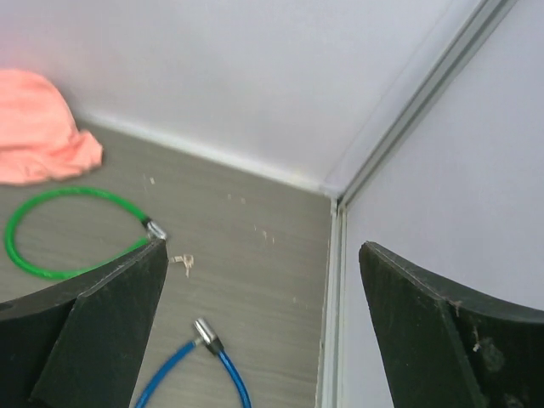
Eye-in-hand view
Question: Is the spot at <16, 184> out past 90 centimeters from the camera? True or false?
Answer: false

